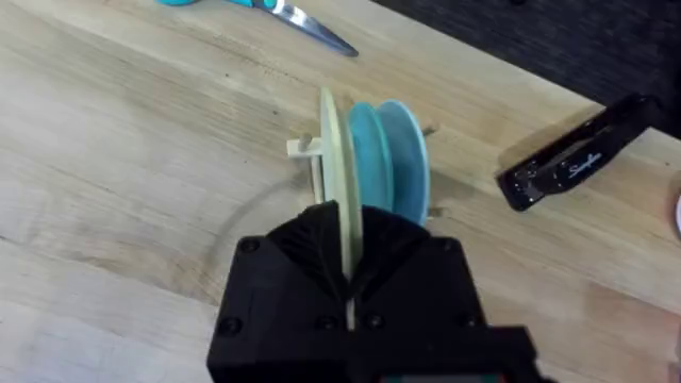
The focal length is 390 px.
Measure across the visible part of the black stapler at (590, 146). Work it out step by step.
Physical size ~ 17.6 cm
Endpoints: (505, 199), (659, 105)
Apparent size = sqrt((659 - 505)**2 + (199 - 105)**2) = 180 px
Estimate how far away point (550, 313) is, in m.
0.385
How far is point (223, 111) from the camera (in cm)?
34.7
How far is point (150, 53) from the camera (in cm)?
34.0
